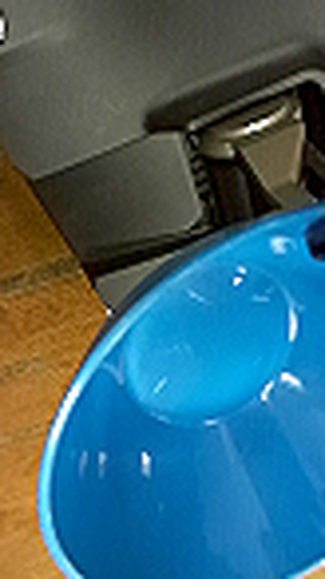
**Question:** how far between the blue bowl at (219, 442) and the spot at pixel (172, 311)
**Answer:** 0.079 m

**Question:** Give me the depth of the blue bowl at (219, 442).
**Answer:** 0.189 m

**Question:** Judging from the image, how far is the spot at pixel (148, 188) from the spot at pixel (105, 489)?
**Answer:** 0.457 m

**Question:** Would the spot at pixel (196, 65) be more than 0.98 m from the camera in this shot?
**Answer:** no

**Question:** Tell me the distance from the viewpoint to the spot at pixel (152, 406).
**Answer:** 0.181 m

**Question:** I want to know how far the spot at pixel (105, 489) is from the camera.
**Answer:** 0.152 m

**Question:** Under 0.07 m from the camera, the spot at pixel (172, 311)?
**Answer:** no

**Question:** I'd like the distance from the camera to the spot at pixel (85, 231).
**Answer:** 0.596 m

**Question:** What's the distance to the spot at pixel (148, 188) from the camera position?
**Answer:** 0.542 m

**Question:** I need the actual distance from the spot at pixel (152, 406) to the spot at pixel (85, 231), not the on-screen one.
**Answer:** 0.459 m

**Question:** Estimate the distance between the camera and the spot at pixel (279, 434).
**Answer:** 0.184 m

